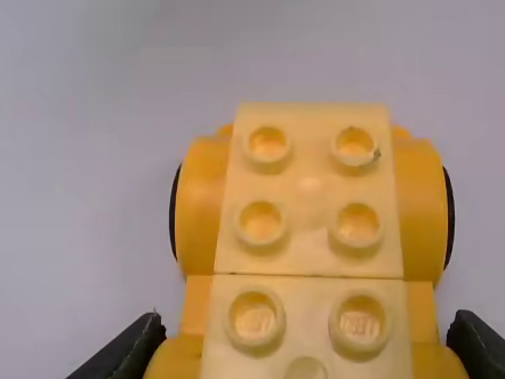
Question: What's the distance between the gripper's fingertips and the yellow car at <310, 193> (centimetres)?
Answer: I estimate 3.4cm.

